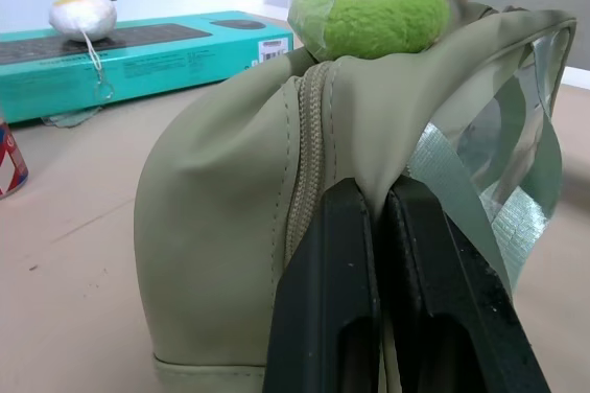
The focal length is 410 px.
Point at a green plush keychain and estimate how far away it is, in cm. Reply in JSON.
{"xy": [353, 7], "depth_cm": 11.9}
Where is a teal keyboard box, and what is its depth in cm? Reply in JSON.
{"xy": [149, 56], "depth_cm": 39.8}
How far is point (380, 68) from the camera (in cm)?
11.1
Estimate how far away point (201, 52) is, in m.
0.43
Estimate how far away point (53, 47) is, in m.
0.39
